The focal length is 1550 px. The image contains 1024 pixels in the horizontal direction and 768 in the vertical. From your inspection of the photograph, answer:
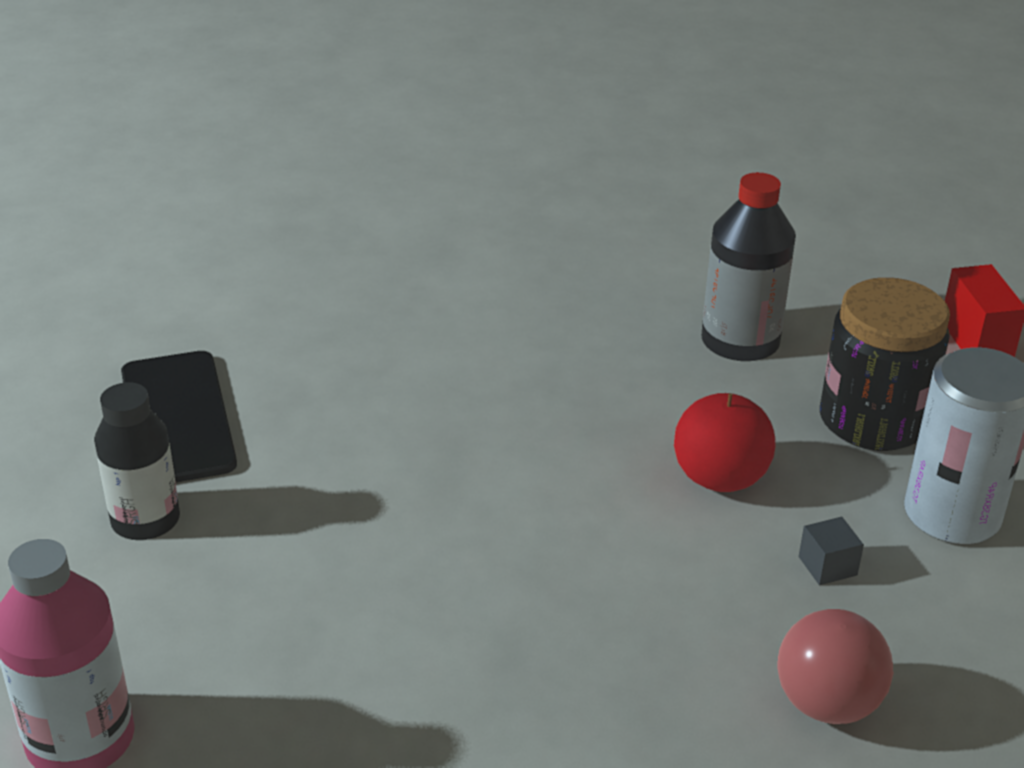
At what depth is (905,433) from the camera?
1107 mm

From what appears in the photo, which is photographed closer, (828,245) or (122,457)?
(122,457)

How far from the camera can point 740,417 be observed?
3.444 ft

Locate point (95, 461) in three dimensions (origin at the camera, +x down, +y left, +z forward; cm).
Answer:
(5.5, 29.6, 110.1)

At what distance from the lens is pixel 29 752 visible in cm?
88.1

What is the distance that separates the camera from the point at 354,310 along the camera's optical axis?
125.4cm

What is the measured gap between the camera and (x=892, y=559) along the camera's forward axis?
3.389ft

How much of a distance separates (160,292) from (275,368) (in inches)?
5.79

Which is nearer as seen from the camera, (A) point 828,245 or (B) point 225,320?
(B) point 225,320

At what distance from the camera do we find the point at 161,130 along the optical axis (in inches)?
58.58

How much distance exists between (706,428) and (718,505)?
0.199ft

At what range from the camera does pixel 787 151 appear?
4.828 feet

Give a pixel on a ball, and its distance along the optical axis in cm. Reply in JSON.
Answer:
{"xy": [835, 666], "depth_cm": 88.0}

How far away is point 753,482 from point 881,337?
132 mm

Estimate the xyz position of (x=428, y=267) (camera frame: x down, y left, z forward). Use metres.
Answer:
(-0.098, 0.070, 1.305)

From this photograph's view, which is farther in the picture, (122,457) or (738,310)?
(738,310)

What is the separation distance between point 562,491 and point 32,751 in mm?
392

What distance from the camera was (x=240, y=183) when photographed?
1.411 metres
